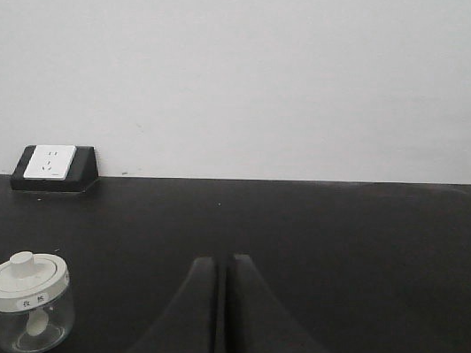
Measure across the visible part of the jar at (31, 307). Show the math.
Actual size ≈ 10.2 cm
Endpoints: (17, 253), (43, 350)
Apparent size = √((43 - 17)² + (350 - 253)²) = 100 px
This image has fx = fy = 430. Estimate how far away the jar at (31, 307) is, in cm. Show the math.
Depth = focal length × actual size / apparent size = 430 × 10.2 / 100 = 43.9 cm
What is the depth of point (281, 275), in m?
0.58
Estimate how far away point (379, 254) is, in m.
0.63
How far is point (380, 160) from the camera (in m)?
0.88
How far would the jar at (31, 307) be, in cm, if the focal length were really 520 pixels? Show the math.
Depth = focal length × actual size / apparent size = 520 × 10.2 / 100 = 53.0 cm
